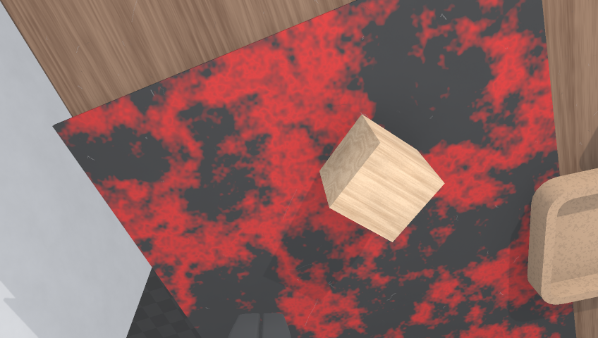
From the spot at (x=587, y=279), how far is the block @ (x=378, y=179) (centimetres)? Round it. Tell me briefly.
Roughly 24 cm.
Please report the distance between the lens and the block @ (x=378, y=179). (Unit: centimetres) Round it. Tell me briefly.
24 cm from the camera.
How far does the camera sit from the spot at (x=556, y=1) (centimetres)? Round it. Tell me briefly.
That's 26 cm.
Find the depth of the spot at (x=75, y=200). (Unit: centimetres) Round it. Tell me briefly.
Maybe 80 cm.
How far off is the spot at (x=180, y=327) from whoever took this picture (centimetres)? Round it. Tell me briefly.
Around 151 cm.
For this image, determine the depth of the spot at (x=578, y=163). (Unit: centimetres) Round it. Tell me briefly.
That's 31 cm.
